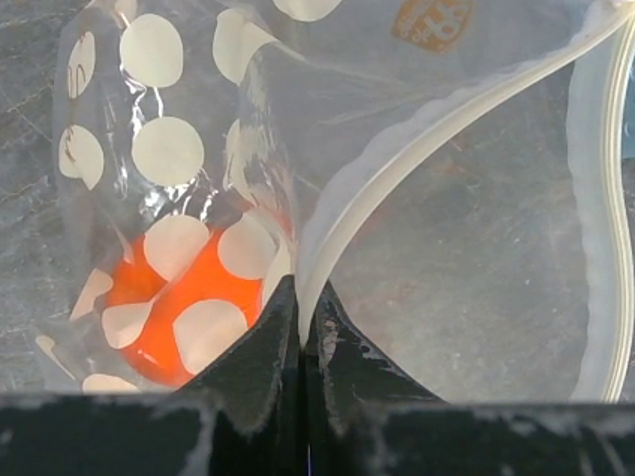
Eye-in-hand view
Pixel (x=2, y=141) vs pixel (x=580, y=258), which is nearer the lens?
A: pixel (x=580, y=258) B: pixel (x=2, y=141)
B: pixel (x=2, y=141)
For the log: distance between pixel (x=476, y=351) and pixel (x=56, y=174)?
A: 874 millimetres B: 396 millimetres C: 589 millimetres D: 267 millimetres
D: 267 millimetres
How much distance separates the camera from pixel (x=111, y=126)?
A: 137 millimetres B: 294 millimetres C: 630 millimetres
B: 294 millimetres
Find the depth of pixel (x=56, y=174).
A: 581 millimetres B: 319 millimetres
B: 319 millimetres
At what distance from the camera does pixel (x=388, y=349) appear?
A: 77 millimetres B: 36 millimetres C: 165 millimetres D: 353 millimetres
D: 353 millimetres
Quick check: how far is pixel (x=2, y=141) from pixel (x=111, y=126)?
A: 215 millimetres B: 373 millimetres C: 71 millimetres D: 123 millimetres
C: 71 millimetres
What's the camera depth reading for pixel (x=476, y=351)?
A: 727 millimetres B: 362 millimetres
B: 362 millimetres
